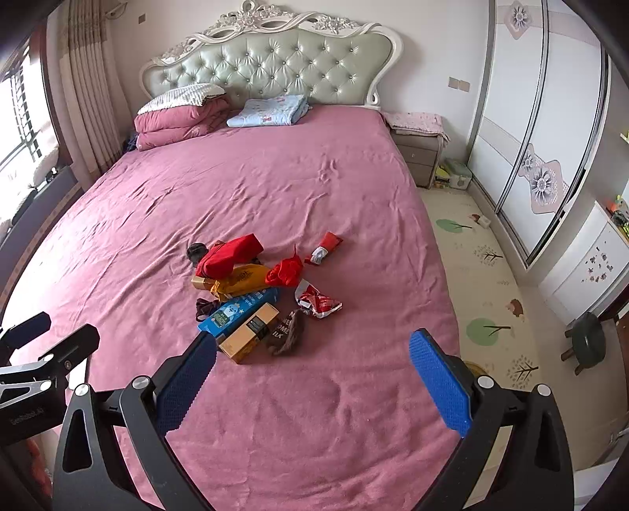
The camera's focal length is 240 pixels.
Estimate the camera's range to the spot at (131,136). Give it in centimetres. 162.9 centimetres or so.
Out of the spot at (400,295) and the spot at (493,283), which one is the farther away? The farther one is the spot at (493,283).
Can you tell if the spot at (267,444) is closer to the camera than the spot at (295,359)? Yes or no? Yes
hey which is further back, the spot at (445,242) or the spot at (279,175) It's the spot at (445,242).
